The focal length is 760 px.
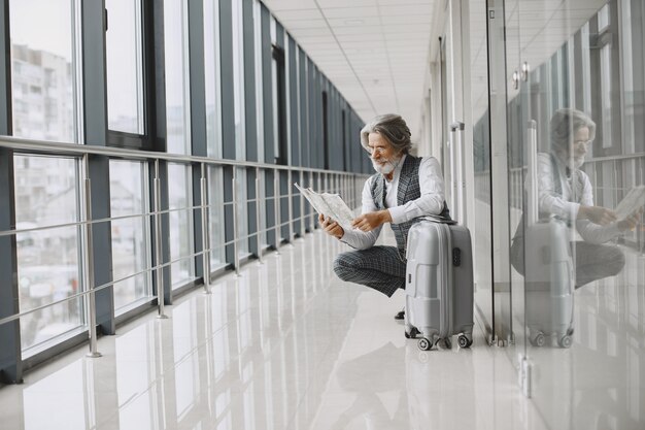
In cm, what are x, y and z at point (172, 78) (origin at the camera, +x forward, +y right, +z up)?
(441, -88, 79)

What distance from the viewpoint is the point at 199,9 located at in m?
4.60

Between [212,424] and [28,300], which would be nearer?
[212,424]

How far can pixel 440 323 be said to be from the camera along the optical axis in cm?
257

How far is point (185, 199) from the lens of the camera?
449 centimetres

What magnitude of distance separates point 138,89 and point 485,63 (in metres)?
1.86

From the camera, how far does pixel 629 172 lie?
3.84 ft

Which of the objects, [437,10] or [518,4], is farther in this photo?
[437,10]

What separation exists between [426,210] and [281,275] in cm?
218

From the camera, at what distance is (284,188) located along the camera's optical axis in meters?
7.58

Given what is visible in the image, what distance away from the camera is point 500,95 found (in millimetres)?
2426

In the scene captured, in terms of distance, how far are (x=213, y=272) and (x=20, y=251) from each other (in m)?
2.30

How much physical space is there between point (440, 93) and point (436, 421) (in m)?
5.64

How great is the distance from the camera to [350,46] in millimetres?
8352

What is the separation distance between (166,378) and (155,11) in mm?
2198

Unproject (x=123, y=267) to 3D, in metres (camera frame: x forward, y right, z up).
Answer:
(3.46, -0.91, -0.24)

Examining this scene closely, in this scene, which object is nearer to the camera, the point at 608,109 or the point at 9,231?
the point at 608,109

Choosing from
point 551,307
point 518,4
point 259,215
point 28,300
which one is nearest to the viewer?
point 551,307

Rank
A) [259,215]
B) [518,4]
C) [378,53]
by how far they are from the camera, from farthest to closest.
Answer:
[378,53]
[259,215]
[518,4]

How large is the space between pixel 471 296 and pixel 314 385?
2.33 ft

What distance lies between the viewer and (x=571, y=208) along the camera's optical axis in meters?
1.48

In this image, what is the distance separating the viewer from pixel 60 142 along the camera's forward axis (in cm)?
238

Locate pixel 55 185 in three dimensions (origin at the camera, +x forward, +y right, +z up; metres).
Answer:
(2.78, -0.98, 0.11)
